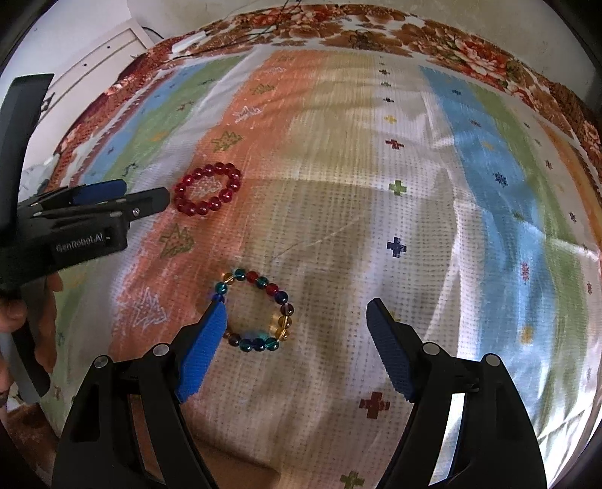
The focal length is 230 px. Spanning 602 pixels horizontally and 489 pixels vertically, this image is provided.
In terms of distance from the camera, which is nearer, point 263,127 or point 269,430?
point 269,430

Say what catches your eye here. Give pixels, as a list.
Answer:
- white cabinet [102,56]
- multicoloured bead bracelet [257,310]

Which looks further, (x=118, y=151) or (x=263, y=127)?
(x=118, y=151)

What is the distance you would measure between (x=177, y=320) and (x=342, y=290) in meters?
0.129

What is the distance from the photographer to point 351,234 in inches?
6.82

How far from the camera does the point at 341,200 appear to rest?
188 mm

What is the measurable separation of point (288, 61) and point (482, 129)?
0.366m

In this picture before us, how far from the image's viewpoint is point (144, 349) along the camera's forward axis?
146 millimetres

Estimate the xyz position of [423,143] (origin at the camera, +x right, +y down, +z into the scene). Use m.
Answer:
(0.135, -0.113, 0.212)

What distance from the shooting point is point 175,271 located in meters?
0.178

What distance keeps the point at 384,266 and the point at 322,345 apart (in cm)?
7.1

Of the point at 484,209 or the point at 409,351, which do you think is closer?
the point at 409,351

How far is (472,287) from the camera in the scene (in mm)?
139

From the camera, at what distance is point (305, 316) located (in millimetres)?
153

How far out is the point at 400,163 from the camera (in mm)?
198

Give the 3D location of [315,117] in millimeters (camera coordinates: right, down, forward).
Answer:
(18, -153, 245)

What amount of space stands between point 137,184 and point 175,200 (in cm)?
8.1

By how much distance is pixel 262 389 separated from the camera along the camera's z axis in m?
0.132
